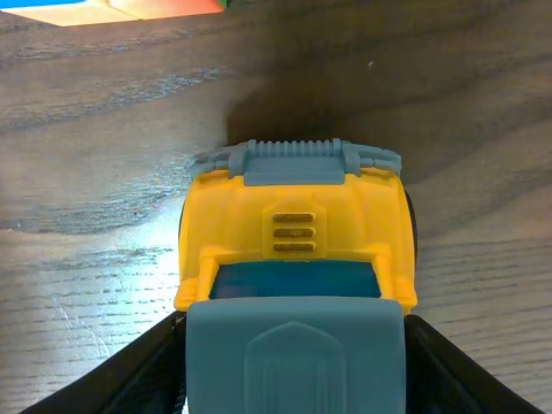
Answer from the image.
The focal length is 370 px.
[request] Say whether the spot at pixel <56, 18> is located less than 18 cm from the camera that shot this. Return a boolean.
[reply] True
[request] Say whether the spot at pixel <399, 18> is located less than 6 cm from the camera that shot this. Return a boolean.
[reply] False
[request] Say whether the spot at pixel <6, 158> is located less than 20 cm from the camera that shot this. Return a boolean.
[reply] True
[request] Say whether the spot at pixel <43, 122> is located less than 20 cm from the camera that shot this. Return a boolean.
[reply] True
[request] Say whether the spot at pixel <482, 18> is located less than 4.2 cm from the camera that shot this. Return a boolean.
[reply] False
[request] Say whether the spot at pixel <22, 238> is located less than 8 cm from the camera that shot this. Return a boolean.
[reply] False
